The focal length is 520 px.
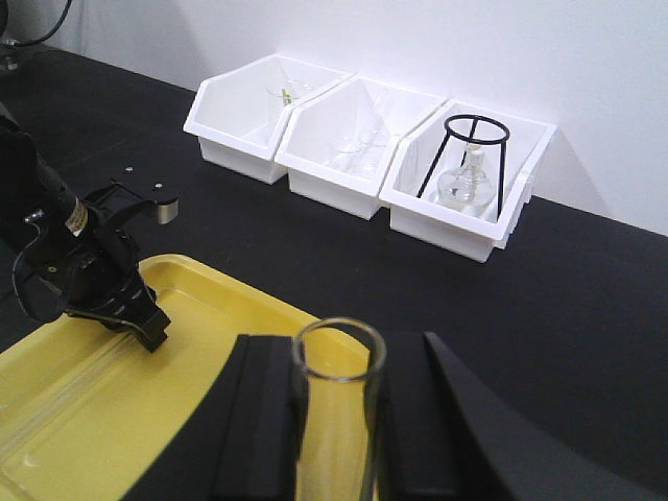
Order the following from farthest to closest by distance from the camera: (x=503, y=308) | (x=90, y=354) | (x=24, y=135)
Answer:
1. (x=503, y=308)
2. (x=90, y=354)
3. (x=24, y=135)

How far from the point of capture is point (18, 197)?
0.329 meters

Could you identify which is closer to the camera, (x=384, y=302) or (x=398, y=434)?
(x=398, y=434)

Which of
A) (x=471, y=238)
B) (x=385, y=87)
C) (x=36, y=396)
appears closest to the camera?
(x=36, y=396)

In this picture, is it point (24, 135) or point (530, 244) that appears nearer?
point (24, 135)

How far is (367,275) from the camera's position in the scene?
0.595m

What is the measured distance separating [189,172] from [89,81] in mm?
417

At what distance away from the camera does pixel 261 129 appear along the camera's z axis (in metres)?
0.878

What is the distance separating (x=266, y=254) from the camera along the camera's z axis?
61.3 centimetres

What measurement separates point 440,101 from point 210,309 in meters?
0.458

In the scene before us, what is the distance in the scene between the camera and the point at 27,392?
0.431 metres

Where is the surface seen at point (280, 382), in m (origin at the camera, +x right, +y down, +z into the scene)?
(-0.010, 0.029, 0.100)

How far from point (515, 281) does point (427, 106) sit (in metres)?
0.311

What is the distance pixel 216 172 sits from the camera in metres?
0.759

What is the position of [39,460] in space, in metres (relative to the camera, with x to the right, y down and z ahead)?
(-0.221, 0.170, 0.389)

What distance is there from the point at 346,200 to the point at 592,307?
1.041ft

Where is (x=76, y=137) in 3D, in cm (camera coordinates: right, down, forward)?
(-40.5, -15.2, 81.7)

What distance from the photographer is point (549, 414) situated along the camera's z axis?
0.460 meters

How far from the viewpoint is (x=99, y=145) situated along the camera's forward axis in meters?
0.800

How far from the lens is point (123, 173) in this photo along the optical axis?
737 millimetres

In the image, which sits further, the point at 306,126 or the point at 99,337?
the point at 306,126

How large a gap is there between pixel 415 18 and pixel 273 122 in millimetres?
284

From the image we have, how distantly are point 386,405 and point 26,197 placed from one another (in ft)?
1.047
